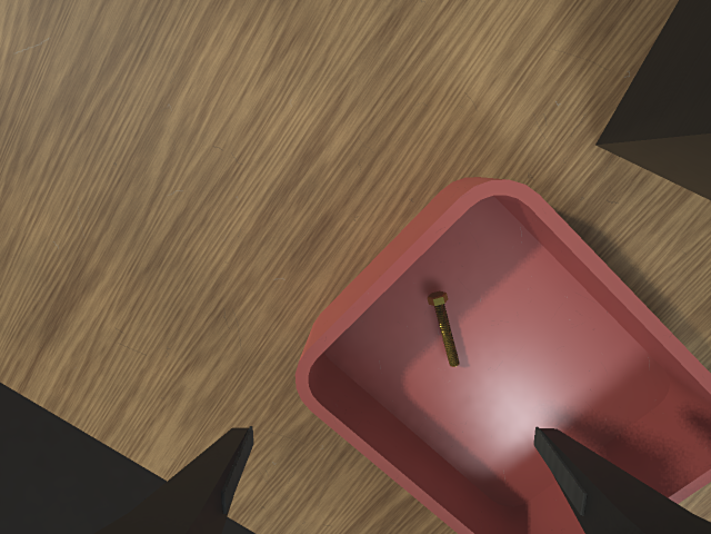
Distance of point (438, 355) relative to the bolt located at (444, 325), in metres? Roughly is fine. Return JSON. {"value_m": 0.02}
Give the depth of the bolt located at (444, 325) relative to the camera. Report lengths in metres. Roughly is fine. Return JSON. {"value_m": 0.21}
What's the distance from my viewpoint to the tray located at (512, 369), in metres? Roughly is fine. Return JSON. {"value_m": 0.22}
